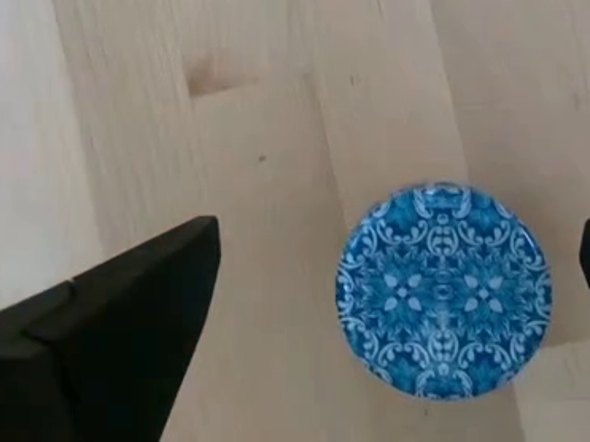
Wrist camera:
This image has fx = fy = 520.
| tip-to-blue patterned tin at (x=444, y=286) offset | Right 0.5 in / down 1.2 in / forward 1.1 in |
